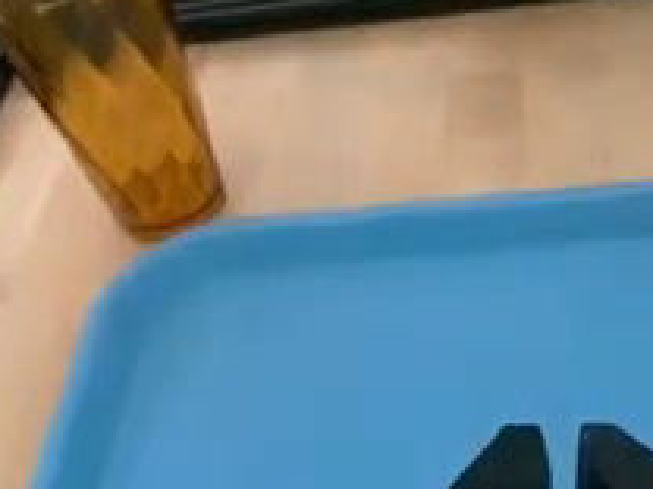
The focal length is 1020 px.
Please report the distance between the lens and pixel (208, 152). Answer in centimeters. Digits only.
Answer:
58.1
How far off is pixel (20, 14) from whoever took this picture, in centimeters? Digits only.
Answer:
49.0
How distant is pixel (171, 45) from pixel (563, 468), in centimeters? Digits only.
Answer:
28.5
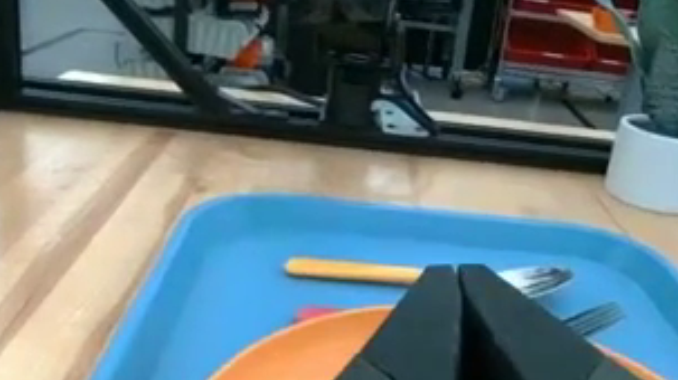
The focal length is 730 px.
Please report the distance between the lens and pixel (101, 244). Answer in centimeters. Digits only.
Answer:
49.0
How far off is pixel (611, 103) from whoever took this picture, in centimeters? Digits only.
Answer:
416.5
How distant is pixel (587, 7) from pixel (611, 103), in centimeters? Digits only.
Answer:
79.3
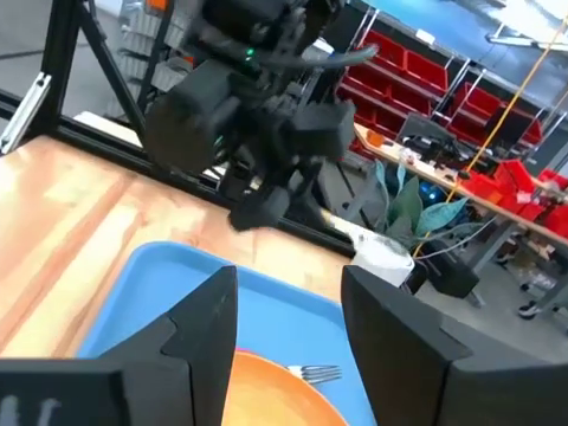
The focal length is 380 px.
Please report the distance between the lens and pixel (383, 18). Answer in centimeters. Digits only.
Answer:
350.2
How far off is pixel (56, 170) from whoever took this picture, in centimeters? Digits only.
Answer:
55.5
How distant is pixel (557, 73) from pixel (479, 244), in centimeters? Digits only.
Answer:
288.2
